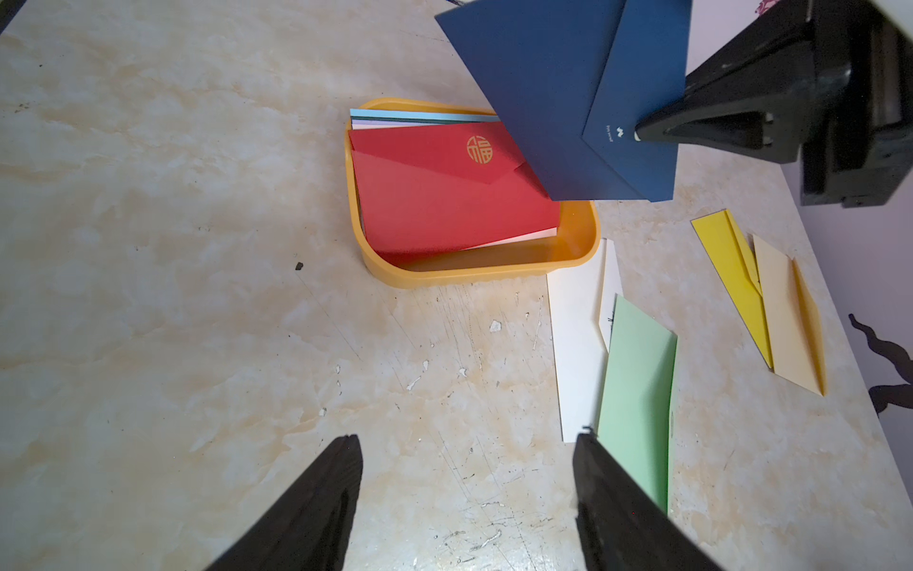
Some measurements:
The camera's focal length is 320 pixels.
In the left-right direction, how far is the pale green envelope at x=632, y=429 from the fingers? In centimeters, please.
right by 18.4 centimeters

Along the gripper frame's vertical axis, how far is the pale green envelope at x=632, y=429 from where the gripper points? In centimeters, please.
down by 20.5 centimeters

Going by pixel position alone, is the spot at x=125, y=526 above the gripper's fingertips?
no

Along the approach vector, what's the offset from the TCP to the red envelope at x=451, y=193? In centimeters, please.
22.2 centimeters

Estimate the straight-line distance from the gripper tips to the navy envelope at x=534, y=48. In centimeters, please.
20.1 centimeters

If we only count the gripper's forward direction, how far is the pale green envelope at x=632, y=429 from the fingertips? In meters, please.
0.171 meters

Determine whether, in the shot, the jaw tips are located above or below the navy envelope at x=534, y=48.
below

